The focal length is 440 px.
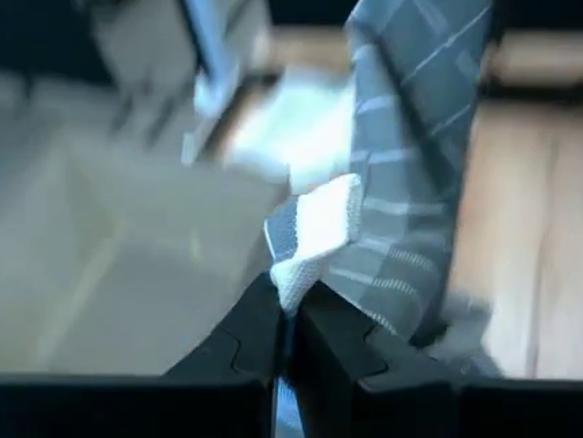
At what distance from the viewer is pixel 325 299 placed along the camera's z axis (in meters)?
0.09

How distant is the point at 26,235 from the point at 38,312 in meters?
0.11

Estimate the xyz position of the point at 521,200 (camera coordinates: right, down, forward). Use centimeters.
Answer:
(29.8, -2.4, 60.0)

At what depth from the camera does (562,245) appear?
21.71 inches

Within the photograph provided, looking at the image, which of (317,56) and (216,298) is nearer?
(216,298)

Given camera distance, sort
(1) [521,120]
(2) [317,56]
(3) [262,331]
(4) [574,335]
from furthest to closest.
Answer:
(2) [317,56], (1) [521,120], (4) [574,335], (3) [262,331]

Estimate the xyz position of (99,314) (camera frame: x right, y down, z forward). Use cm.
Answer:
(-26.2, 13.0, 57.2)

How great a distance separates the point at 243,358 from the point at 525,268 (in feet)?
1.82

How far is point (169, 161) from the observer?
0.45 metres

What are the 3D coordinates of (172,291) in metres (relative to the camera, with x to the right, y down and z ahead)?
(-0.164, 0.099, 0.584)

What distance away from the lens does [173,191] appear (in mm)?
491

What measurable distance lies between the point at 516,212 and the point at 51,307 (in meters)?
0.62

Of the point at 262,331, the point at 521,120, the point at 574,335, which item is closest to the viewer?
the point at 262,331

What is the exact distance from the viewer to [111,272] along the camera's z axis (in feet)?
2.00

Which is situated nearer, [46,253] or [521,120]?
[46,253]

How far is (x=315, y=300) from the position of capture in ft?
0.29

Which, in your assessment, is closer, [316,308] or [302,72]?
[316,308]

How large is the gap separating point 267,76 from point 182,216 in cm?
41.2

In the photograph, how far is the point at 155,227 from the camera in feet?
1.90

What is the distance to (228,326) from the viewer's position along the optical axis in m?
0.07

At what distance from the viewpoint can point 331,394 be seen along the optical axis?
0.07 metres

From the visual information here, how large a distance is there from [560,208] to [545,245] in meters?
0.06

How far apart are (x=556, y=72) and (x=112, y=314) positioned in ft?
2.49
